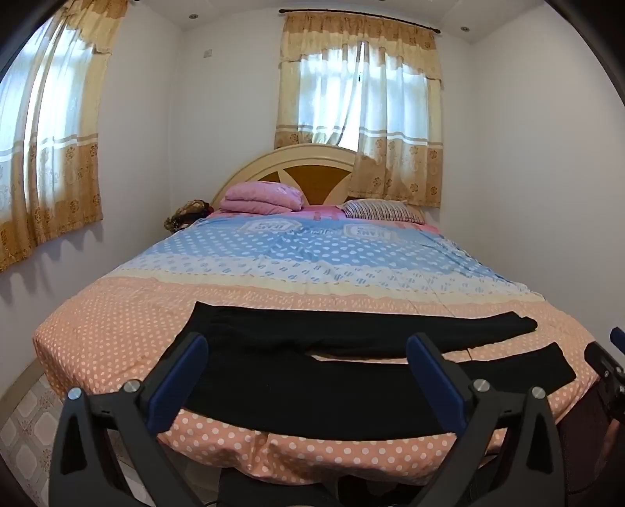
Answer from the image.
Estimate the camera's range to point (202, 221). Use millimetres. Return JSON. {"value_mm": 1392}
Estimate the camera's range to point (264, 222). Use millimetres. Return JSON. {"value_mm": 1337}
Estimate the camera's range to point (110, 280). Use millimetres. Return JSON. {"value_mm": 617}
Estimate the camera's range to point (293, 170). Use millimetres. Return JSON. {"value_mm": 1907}
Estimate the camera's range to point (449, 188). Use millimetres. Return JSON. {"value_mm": 1842}
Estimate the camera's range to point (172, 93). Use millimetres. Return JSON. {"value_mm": 1641}
